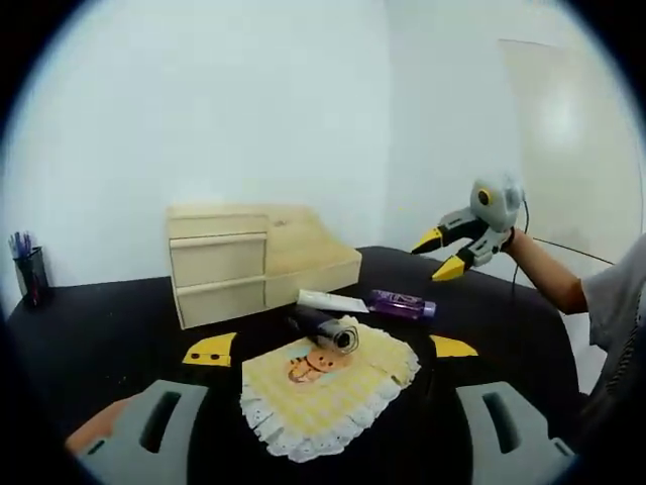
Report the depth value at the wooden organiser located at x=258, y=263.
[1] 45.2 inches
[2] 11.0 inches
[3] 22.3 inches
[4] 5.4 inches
2
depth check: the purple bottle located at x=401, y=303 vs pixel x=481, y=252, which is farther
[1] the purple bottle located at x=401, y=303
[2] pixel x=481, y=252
1
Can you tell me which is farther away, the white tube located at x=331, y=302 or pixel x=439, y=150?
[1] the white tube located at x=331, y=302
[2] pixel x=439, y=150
2
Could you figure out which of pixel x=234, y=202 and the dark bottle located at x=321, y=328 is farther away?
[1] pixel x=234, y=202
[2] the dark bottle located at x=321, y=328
1
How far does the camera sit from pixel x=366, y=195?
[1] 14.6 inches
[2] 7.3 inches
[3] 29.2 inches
3
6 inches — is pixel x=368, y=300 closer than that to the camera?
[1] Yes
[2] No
2
